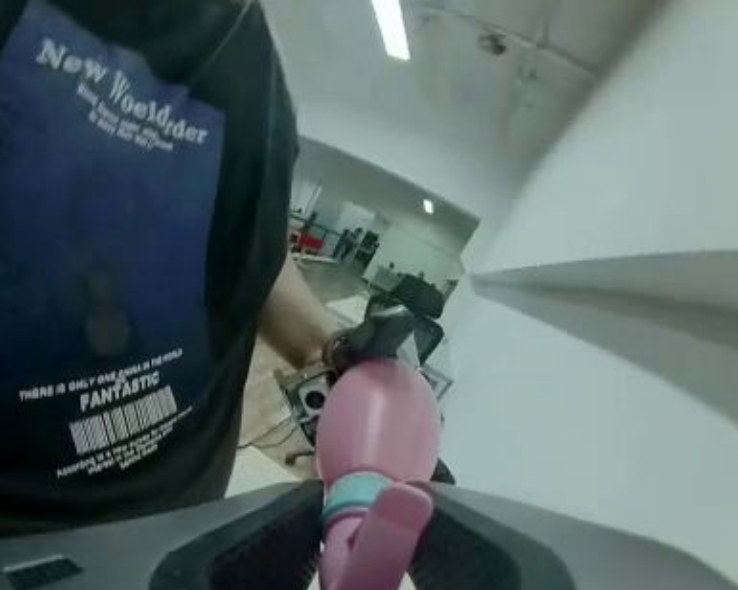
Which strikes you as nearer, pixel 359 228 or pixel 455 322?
pixel 455 322

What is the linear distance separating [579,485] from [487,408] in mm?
648

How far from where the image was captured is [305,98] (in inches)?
140.16

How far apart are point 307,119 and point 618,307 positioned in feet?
13.116

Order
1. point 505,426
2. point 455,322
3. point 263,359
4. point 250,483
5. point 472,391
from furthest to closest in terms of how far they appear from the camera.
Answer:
point 455,322 > point 263,359 > point 472,391 > point 505,426 > point 250,483

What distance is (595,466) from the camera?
0.404m

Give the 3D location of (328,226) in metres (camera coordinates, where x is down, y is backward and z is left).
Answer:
(-1.430, -6.038, 0.829)

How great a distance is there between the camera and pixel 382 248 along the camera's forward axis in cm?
645.2

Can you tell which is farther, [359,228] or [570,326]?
[359,228]

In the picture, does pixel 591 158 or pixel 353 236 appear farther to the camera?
pixel 353 236

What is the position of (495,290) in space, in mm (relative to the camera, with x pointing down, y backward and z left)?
(-56, -2191, -990)

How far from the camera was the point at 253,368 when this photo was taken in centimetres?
208.9

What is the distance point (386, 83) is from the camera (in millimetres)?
3306

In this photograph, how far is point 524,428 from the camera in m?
0.725

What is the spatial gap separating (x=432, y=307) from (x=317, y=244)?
186.81 inches

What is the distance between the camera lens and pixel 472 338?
197.6 cm

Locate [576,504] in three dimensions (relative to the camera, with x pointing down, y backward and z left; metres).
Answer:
(0.369, -0.380, -0.392)

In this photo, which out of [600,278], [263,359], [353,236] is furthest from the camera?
[353,236]

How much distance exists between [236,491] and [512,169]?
3.682m

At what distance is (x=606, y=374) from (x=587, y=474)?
243mm

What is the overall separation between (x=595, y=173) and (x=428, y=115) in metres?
2.941

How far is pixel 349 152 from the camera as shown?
135.69 inches

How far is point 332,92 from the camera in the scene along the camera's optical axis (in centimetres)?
347.1
